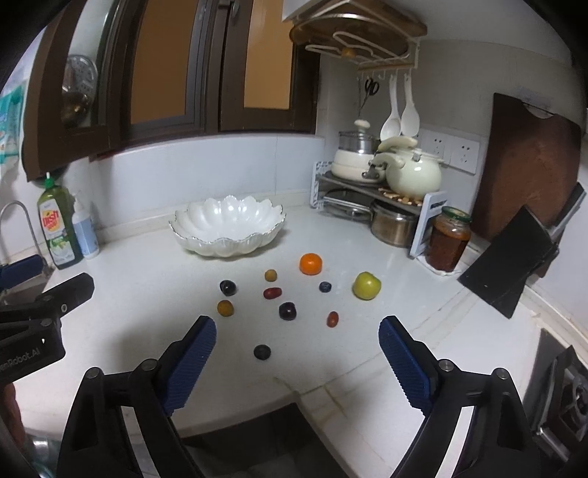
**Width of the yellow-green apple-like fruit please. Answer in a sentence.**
The yellow-green apple-like fruit is roughly 4.7 cm across.

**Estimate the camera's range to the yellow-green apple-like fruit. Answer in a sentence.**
The distance between the lens and the yellow-green apple-like fruit is 36.3 cm.

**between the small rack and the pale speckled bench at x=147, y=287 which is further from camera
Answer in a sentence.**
Checking the small rack against the pale speckled bench, the farther from the camera turns out to be the small rack.

